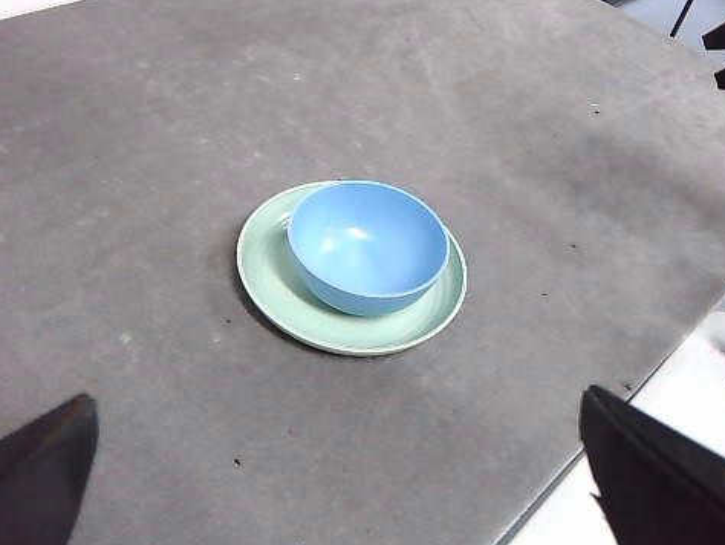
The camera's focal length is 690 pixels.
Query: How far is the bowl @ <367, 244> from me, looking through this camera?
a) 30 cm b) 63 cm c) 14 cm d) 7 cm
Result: b) 63 cm
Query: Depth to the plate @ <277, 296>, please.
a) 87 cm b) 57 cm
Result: b) 57 cm
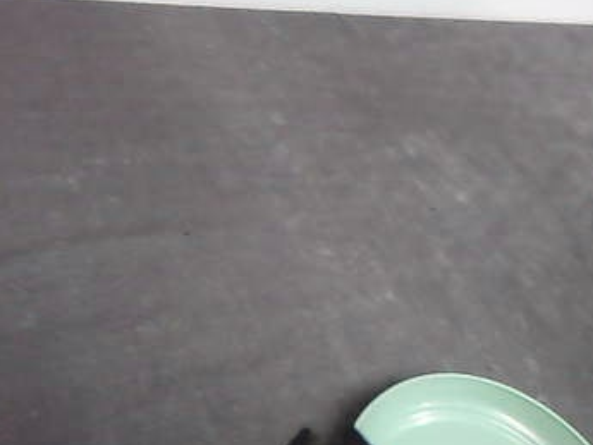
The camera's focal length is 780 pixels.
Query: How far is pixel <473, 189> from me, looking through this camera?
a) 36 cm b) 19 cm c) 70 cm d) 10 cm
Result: c) 70 cm
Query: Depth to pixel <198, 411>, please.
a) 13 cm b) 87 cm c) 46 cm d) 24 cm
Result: c) 46 cm
